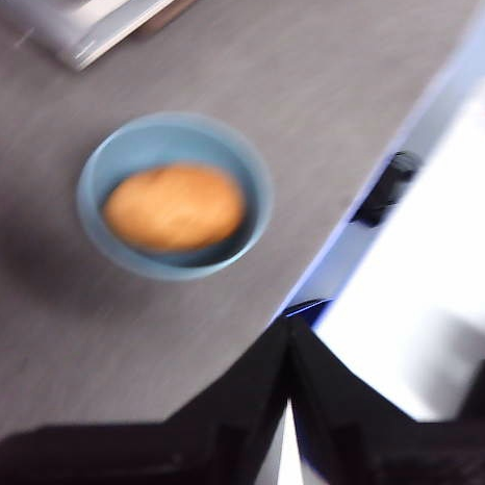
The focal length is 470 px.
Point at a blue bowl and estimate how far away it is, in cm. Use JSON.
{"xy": [153, 141], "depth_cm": 34.2}
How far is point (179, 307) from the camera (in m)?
0.346
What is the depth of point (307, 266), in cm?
38.4
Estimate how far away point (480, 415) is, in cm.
35.1
